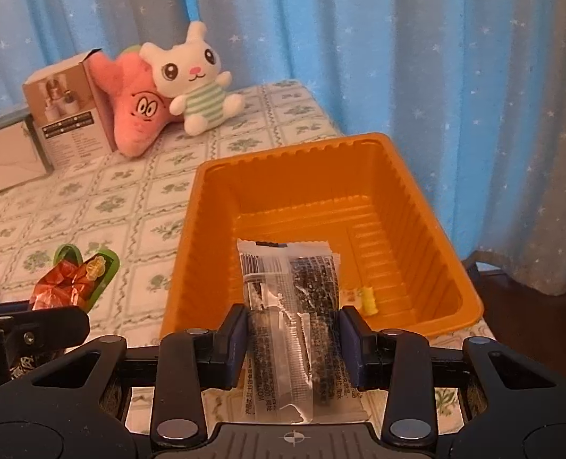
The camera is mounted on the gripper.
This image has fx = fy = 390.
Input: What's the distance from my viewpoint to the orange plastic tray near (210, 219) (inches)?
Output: 15.6 inches
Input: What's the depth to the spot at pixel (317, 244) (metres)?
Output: 0.155 metres
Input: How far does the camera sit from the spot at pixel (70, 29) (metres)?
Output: 0.798 metres
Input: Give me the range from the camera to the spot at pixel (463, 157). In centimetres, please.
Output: 96.8 centimetres
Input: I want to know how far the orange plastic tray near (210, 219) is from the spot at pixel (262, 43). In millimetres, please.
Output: 551 millimetres
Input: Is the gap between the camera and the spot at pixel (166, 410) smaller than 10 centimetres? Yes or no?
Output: yes
